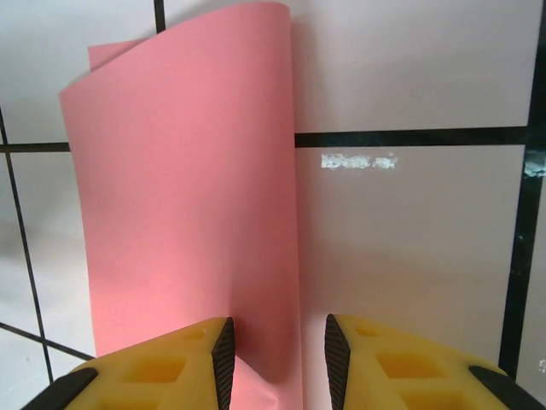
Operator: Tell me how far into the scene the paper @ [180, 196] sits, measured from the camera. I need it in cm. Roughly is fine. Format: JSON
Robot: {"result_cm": 10}
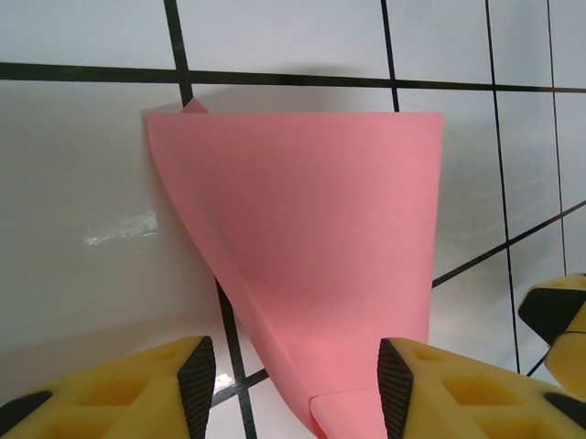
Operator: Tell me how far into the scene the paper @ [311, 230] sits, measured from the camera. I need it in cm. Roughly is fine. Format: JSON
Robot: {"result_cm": 13}
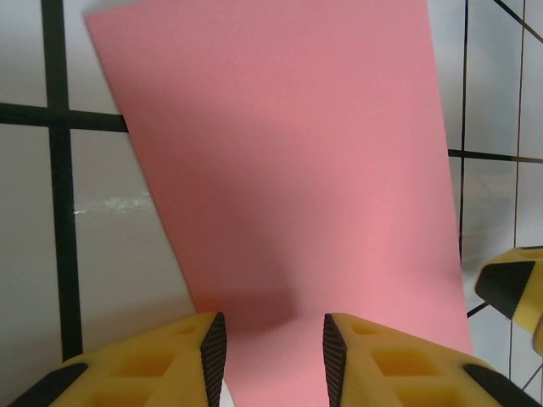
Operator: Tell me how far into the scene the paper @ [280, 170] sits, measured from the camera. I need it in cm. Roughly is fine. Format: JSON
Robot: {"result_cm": 11}
